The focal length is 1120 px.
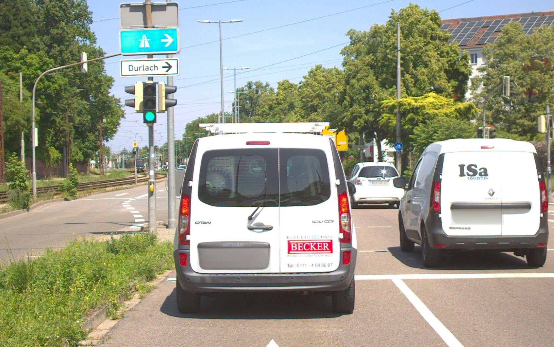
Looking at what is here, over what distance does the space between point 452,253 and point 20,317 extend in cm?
752

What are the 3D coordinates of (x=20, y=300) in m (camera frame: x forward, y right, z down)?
(9.45, -2.15, 1.06)

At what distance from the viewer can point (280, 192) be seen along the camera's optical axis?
10125 mm

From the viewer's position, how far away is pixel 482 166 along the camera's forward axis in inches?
582

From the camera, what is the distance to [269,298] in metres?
10.3

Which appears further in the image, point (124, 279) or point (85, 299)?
point (124, 279)

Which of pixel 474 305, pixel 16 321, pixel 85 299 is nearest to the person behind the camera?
pixel 16 321

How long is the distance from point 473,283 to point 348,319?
3516 millimetres

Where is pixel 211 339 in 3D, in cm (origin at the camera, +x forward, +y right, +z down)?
(956, -55, 141)

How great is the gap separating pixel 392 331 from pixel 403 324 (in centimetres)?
39

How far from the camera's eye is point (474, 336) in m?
9.74

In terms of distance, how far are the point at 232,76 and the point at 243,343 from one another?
158ft

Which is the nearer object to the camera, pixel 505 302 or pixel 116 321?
pixel 116 321

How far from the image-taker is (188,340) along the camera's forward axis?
31.6 feet

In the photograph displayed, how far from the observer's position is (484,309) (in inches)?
449

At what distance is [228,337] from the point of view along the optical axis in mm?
9703

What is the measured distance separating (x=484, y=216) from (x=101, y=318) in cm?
636

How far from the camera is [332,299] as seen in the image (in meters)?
10.6

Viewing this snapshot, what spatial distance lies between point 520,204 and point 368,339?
5.68 meters

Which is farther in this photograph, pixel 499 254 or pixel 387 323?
pixel 499 254

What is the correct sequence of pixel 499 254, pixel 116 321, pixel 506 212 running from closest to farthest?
1. pixel 116 321
2. pixel 506 212
3. pixel 499 254

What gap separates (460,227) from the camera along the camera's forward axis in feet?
48.4

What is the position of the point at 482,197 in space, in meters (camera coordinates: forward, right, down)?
(14.73, 2.71, 0.31)
